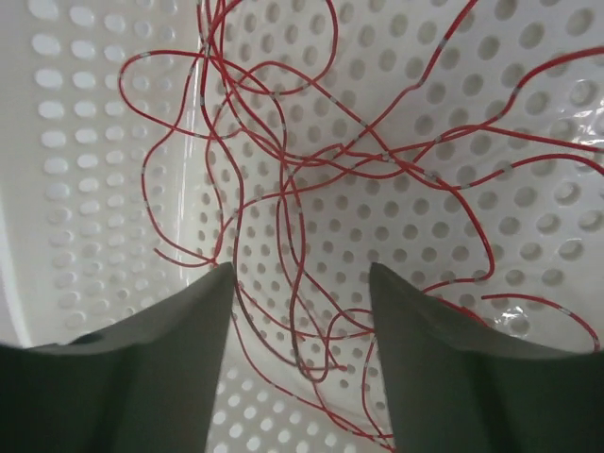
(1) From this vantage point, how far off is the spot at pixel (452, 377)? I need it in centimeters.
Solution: 6.5
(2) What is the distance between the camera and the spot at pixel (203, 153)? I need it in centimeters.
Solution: 19.3
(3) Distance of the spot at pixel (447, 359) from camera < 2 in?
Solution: No
